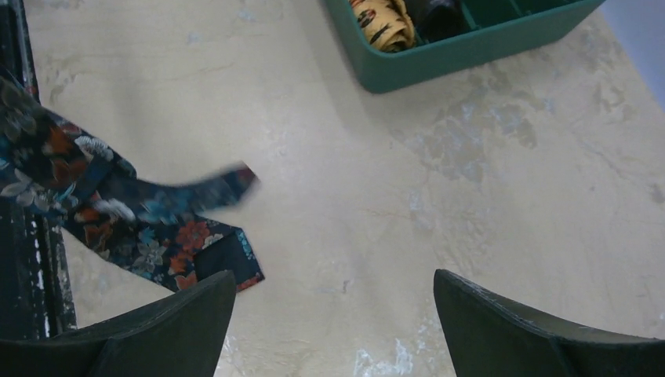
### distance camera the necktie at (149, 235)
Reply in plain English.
The necktie at (149, 235) appears at a camera distance of 33 cm.

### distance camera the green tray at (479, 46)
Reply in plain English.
The green tray at (479, 46) appears at a camera distance of 36 cm.

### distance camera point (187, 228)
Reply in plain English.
Point (187, 228) appears at a camera distance of 34 cm.

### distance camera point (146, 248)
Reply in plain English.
Point (146, 248) appears at a camera distance of 33 cm.

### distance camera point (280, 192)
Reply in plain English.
Point (280, 192) appears at a camera distance of 37 cm.

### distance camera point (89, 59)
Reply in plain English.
Point (89, 59) appears at a camera distance of 40 cm.

